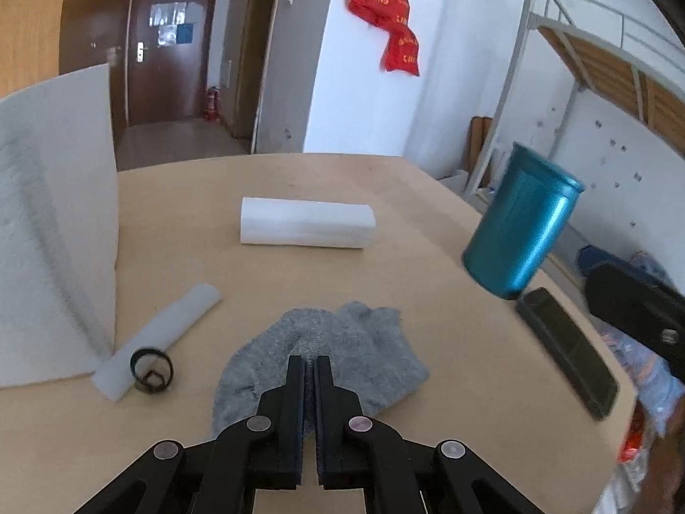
Q1. Seen from the camera, does reaching the white foam block at (x=269, y=221) from its left put the hand between the teal canister and the white foam block at (x=269, y=221)?
A1. no

Q2. Which side of the white foam block at (x=269, y=221) needs a block so the teal canister can't slide sideways into it, left or right, from the camera's view?
A2. right

